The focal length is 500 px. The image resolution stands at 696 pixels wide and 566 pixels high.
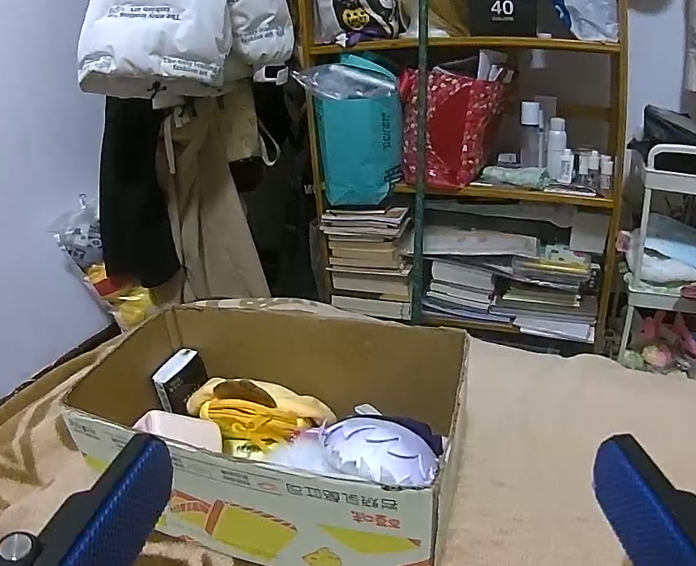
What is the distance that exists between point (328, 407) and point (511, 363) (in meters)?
0.211

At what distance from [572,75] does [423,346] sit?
104.3 centimetres

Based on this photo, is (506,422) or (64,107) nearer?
(506,422)

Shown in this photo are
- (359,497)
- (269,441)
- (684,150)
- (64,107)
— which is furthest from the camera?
(64,107)

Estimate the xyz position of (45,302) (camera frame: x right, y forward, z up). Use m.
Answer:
(-0.798, 1.152, -0.046)

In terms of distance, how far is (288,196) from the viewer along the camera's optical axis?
1274mm

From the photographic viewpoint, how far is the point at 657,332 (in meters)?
1.024

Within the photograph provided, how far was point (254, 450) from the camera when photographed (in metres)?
0.342

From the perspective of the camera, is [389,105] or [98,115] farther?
[98,115]

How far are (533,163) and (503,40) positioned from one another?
0.955 ft

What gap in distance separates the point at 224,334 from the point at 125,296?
915 mm

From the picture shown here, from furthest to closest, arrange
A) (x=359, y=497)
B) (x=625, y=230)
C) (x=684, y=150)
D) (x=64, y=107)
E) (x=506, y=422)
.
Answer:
(x=64, y=107) → (x=625, y=230) → (x=684, y=150) → (x=506, y=422) → (x=359, y=497)

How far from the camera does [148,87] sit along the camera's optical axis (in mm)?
881

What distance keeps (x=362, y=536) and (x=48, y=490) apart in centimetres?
30.0

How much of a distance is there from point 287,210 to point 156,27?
61.3 cm

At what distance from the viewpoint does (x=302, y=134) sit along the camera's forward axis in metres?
1.265

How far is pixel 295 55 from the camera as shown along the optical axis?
103.4cm

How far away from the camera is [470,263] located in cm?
112.9

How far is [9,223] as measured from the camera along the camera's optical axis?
1.027 metres

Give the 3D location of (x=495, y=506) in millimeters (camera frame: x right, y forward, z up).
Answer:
(103, 321, -159)

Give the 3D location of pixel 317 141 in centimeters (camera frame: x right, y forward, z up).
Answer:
(-7.1, 109.7, 31.6)

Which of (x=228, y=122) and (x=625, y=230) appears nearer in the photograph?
(x=625, y=230)

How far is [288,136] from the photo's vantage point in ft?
4.151
